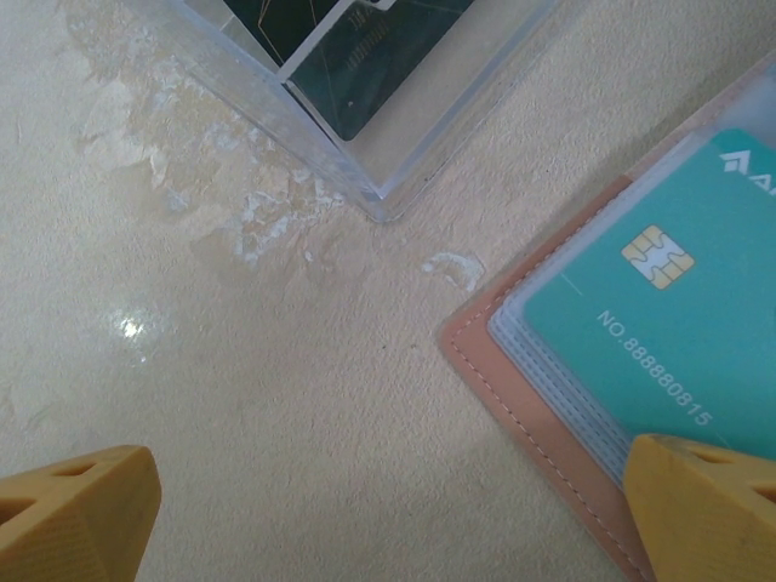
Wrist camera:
Question: Measure the sideways offset of the card holder @ 521,414 from the jaws.
a: 1.2 inches right
b: 1.2 inches left
Answer: a

Question: Measure the sideways offset of the teal credit card @ 660,334 from the jaws.
a: 2.1 inches left
b: 2.1 inches right
Answer: b

Question: From the tips of the fingers, how far forward along the approach axis is the card holder @ 521,414?
a: 0.6 inches
b: 1.2 inches
Answer: a

